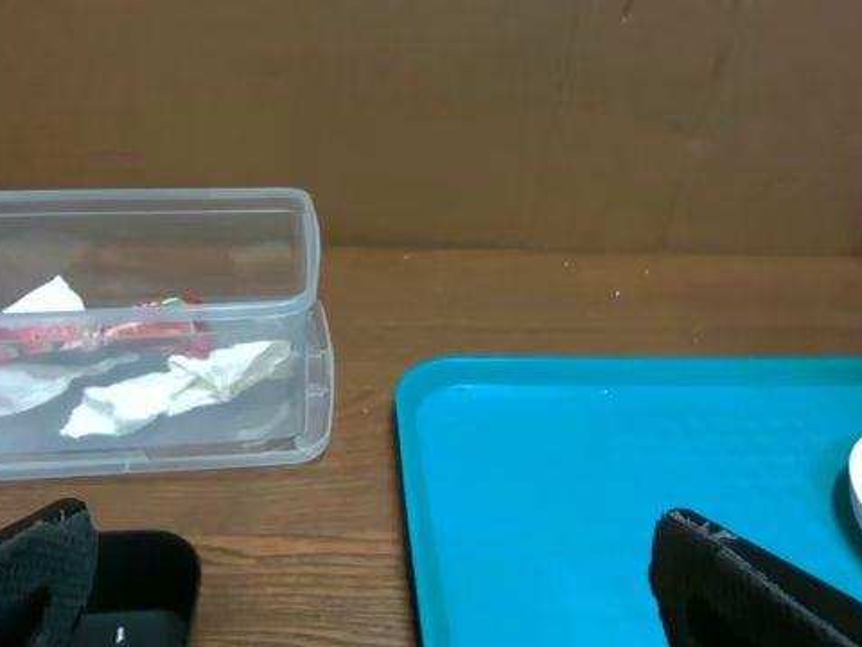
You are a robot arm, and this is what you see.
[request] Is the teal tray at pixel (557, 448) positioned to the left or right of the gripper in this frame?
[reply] right
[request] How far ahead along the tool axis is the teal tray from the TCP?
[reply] approx. 8.4 inches
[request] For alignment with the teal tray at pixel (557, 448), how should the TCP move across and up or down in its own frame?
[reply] right: 4.3 inches; down: 5.9 inches
